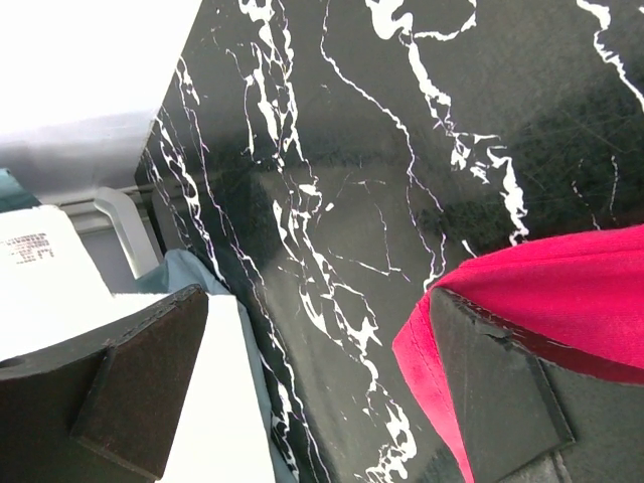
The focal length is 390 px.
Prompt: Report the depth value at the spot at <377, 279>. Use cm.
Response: 17.6 centimeters

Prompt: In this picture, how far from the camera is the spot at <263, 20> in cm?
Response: 19.2 centimeters

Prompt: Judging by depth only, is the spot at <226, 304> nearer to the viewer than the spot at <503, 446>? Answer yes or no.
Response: No

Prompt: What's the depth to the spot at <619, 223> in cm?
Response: 10.3 centimeters

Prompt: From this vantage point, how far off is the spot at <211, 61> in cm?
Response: 23.7 centimeters

